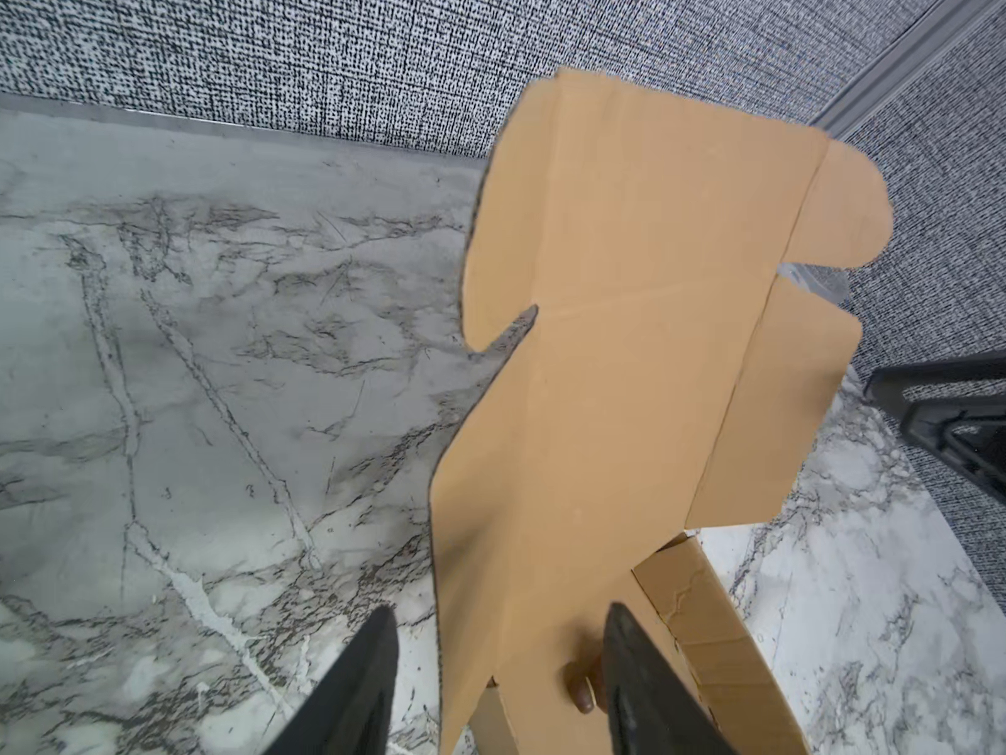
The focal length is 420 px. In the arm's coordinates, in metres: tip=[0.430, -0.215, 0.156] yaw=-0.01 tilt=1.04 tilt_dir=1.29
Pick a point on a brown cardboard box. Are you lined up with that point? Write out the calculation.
Brown cardboard box: pixel (641, 426)
Spot straight below the gripper: (454, 634)
Gap right in the image: about 0.072 m
Gap up in the image: about 0.069 m
Image right, in the arm's axes = (cos(yaw), sin(yaw)) = (cos(-0.01), sin(-0.01)) = (1.000, -0.010)
Image up, in the arm's axes = (-sin(yaw), cos(yaw)) = (0.010, 1.000)
Move = gap right * image right + gap up * image up = 0.072 * (1.000, -0.010) + 0.069 * (0.010, 1.000) = (0.073, 0.068) m
New position = tip + move = (0.430, -0.215) + (0.073, 0.068) = (0.503, -0.147) m
Distance to move = sqrt(0.073^2 + 0.068^2) = 0.100 m
Lined up (within 0.02 m)? 0.100 >= 0.02, so no
